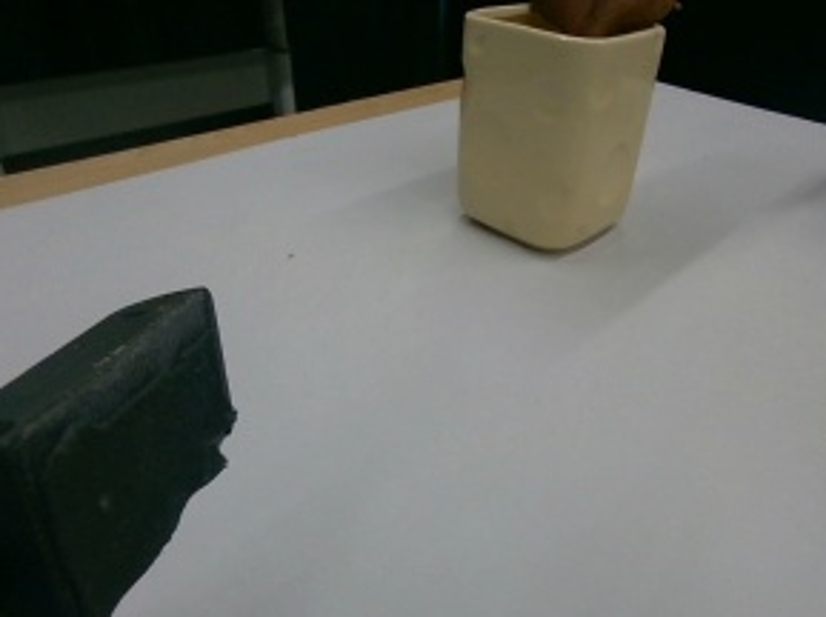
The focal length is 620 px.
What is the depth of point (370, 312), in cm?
28.6
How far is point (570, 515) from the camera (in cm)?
20.2
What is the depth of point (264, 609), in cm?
16.8
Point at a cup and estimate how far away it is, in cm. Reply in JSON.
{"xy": [558, 124], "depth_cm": 29.3}
